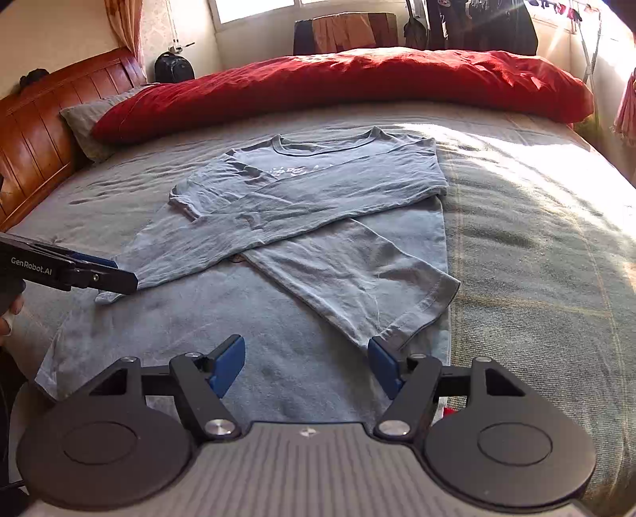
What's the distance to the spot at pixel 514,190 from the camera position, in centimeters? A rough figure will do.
Approximately 29 cm.
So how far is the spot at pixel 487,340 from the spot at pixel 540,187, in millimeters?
Around 270 mm.
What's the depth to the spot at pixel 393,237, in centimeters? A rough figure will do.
Looks like 25 cm.
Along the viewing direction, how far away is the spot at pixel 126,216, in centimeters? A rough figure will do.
Looks like 42 cm.
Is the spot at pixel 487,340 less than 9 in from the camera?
Yes
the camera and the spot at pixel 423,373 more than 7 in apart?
No
